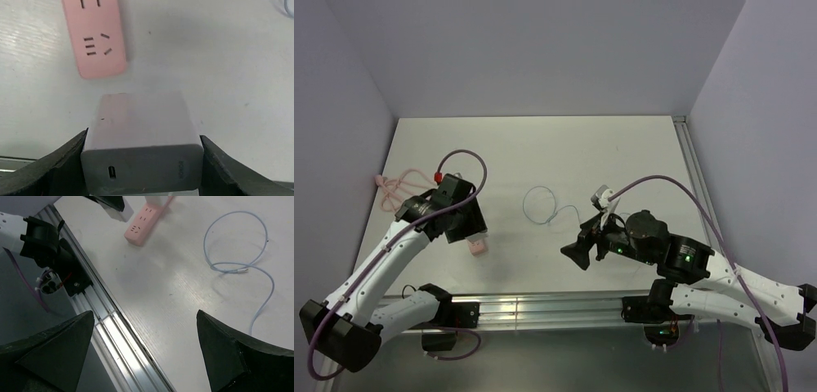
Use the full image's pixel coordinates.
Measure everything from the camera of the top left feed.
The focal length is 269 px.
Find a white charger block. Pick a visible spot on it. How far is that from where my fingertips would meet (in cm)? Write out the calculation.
Where the fingertips would meet: at (146, 139), depth: about 14.9 cm
White charger block: at (141, 140), depth: about 11.6 cm
Forward = object depth - fingertip depth = 11.6 - 14.9 = -3.3 cm
Right of the fingertips: about -0.1 cm
Down from the fingertips: about -0.4 cm
Distance = sqrt(forward^2 + right^2 + down^2) = sqrt((-3.3)^2 + (-0.1)^2 + (-0.4)^2) = 3.3 cm
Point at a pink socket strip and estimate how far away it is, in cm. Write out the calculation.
Pixel: (96, 23)
Edge pixels: (64, 11), (117, 3)
Size in the image = sqrt((117 - 64)^2 + (11 - 3)^2) = 54 px
Actual size: about 4.3 cm
Distance = focal length * actual size / size in the image = 269 * 4.3 / 54 = 21.4 cm
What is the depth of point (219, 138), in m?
0.340
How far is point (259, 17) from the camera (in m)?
0.281
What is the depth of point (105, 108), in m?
0.143
